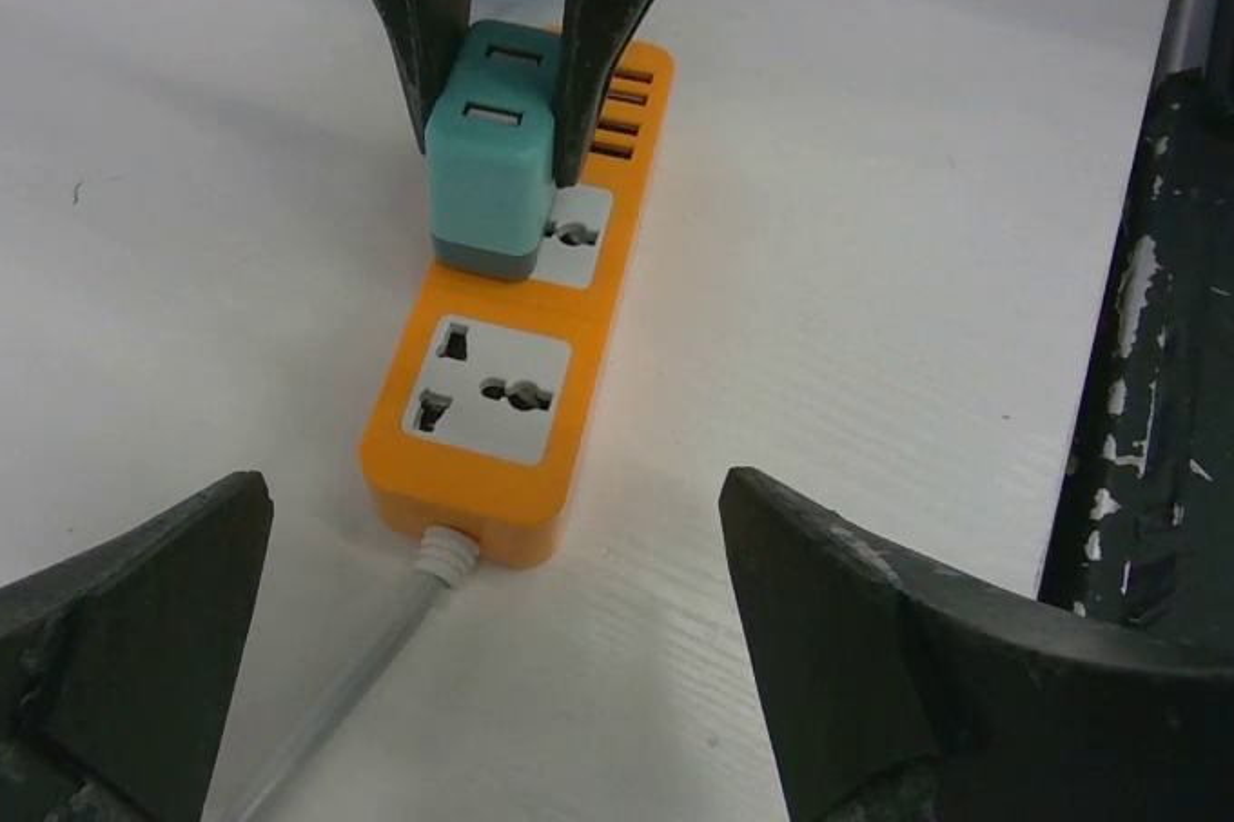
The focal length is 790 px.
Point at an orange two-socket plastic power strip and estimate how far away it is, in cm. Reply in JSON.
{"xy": [443, 485], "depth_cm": 17.4}
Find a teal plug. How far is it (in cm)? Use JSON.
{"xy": [490, 124], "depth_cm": 16.3}
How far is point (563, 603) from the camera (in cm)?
19.3
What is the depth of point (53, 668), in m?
0.077
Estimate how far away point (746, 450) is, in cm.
21.0
